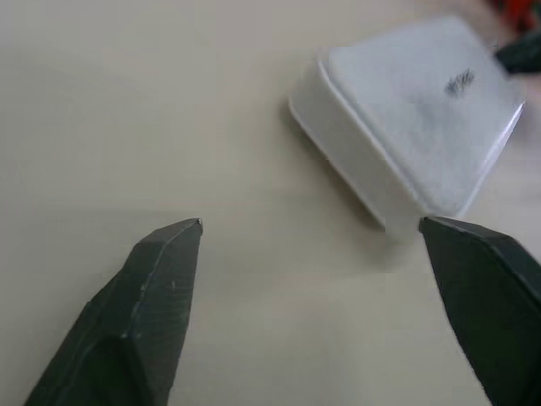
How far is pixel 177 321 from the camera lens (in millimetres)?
75

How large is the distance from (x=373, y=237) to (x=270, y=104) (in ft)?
0.239

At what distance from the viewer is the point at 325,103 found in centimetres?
13.9

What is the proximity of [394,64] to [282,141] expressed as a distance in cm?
6.0

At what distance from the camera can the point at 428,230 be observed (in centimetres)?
9.6

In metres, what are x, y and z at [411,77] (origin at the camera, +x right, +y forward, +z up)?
(0.062, 0.152, 0.055)

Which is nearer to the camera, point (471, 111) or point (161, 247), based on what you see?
point (161, 247)

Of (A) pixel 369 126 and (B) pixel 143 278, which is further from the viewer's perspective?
(A) pixel 369 126

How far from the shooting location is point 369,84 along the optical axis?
0.457ft

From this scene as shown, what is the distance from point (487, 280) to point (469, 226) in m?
0.018

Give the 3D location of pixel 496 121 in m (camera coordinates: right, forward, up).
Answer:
(0.116, 0.177, 0.042)

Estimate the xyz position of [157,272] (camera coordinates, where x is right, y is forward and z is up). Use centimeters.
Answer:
(-2.1, 6.6, -1.3)

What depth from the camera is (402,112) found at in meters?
0.140

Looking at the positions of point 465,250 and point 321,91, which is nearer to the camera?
point 465,250

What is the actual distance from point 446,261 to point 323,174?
0.249 ft

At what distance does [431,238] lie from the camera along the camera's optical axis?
3.70 inches

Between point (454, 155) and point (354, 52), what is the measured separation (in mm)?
61

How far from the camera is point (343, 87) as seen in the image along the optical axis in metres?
0.134

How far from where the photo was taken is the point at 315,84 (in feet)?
0.454

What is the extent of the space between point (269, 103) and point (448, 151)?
7.9cm

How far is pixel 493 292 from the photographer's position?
0.217 ft
